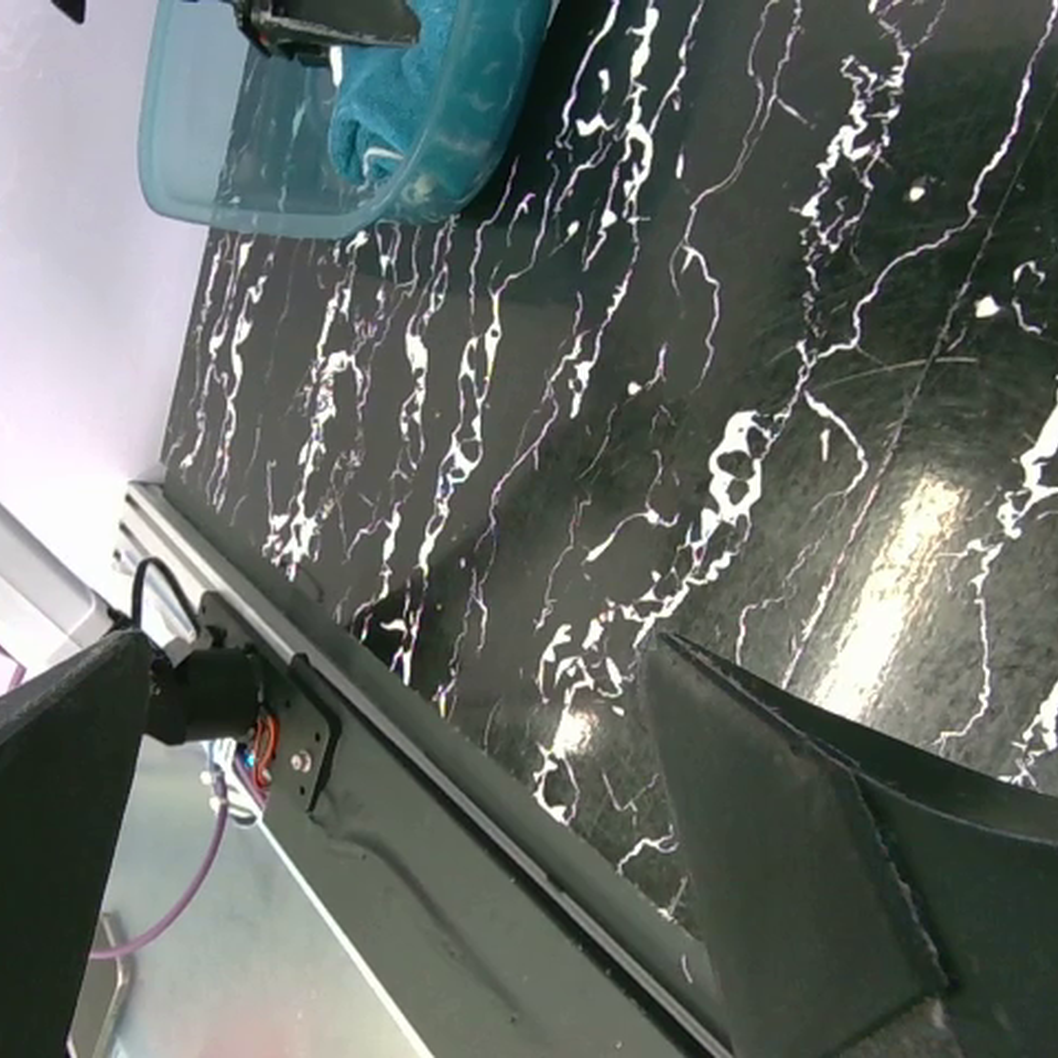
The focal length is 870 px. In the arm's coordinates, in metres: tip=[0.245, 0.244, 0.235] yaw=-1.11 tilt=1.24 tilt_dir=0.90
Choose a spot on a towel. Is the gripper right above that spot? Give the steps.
Towel: pixel (386, 87)
Where the gripper would land: (918, 656)
Gap right in the image ≈ -0.182 m
Gap up in the image ≈ 0.278 m
Image right, in the arm's axes = (cos(yaw), sin(yaw)) = (cos(-1.11), sin(-1.11)) = (0.445, -0.896)
Image up, in the arm's axes = (-sin(yaw), cos(yaw)) = (0.896, 0.445)
Move = gap right × image right + gap up × image up = -0.182 × (0.445, -0.896) + 0.278 × (0.896, 0.445) = (0.168, 0.287) m
Goal = tip + move = (0.245, 0.244) + (0.168, 0.287) = (0.413, 0.531) m
Distance to move = √(0.168² + 0.287²) = 0.333 m
Lined up (within 0.02 m)? 0.333 ≥ 0.02, so no
